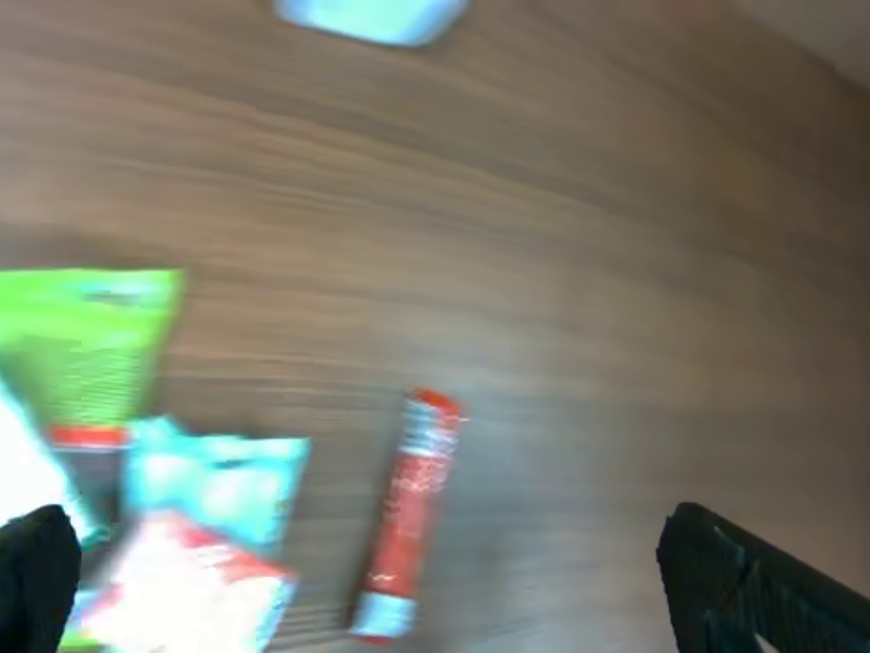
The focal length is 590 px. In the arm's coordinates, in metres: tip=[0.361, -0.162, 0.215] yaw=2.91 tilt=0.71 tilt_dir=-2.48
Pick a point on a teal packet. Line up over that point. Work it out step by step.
Teal packet: at (216, 477)
Where the gripper would land: (158, 424)
Error right in the picture ≈ 0.026 m
Error up in the picture ≈ -0.026 m
Picture right, in the arm's axes = (cos(yaw), sin(yaw)) = (cos(2.91), sin(2.91)) = (-0.973, 0.230)
Picture up, in the arm's axes = (-sin(yaw), cos(yaw)) = (-0.230, -0.973)
Move = error right * picture right + error up * picture up = 0.026 * (-0.973, 0.230) + (-0.026) * (-0.230, -0.973) = (-0.019, 0.031) m
New position = tip + move = (0.361, -0.162) + (-0.019, 0.031) = (0.342, -0.131) m
Distance to move = sqrt((-0.019)^2 + 0.031^2) = 0.036 m
Lined up before moving (within 0.02 m)? 0.036 >= 0.02, so no
